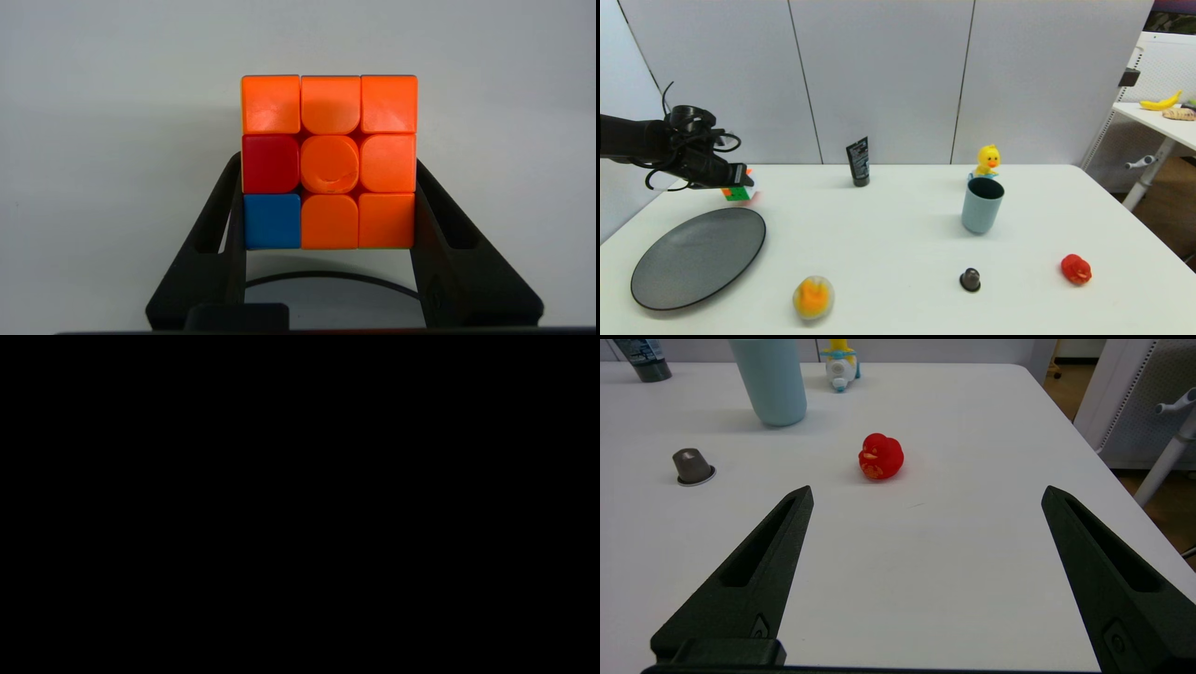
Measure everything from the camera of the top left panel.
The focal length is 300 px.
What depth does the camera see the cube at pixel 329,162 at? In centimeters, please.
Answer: 10.2 cm
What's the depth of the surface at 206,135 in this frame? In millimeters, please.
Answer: 176 mm
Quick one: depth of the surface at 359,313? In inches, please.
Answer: 6.6 in
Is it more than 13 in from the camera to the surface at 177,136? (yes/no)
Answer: No
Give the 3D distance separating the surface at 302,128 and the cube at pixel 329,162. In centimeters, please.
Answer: 1.5 cm
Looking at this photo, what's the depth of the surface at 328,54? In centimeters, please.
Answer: 17.5 cm
